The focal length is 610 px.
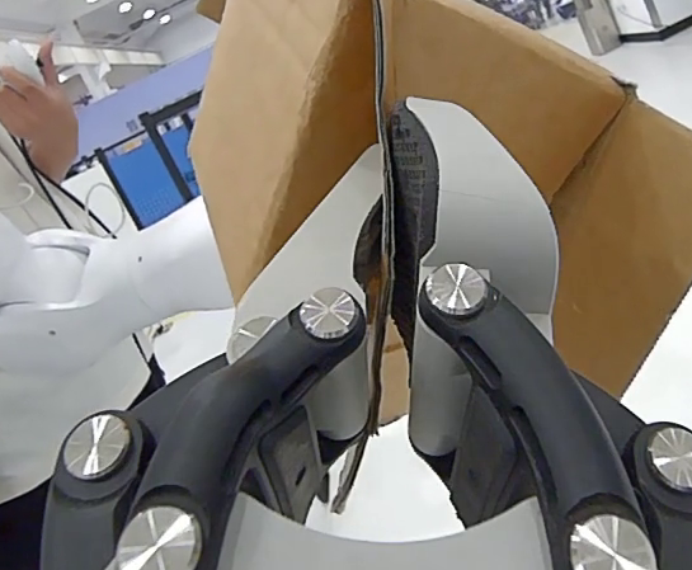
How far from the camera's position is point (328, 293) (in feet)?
0.30

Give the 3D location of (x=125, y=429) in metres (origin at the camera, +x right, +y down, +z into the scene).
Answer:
(-0.027, 0.017, 0.083)

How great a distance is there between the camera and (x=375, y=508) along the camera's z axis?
556mm

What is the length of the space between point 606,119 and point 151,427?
0.446ft

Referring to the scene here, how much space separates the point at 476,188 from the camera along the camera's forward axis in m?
0.10

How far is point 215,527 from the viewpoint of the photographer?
0.224 feet

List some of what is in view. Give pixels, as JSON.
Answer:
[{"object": "carton", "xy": [461, 94]}]

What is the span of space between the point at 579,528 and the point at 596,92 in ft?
0.42

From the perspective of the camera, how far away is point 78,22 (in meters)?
5.70

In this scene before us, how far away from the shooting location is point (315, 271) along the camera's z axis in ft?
0.33

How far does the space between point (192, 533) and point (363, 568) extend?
17mm

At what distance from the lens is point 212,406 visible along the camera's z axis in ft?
0.26

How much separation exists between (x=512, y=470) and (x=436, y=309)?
0.071ft

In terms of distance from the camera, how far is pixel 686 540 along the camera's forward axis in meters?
0.07

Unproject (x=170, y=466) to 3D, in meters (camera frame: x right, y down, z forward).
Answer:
(-0.019, 0.019, 0.073)
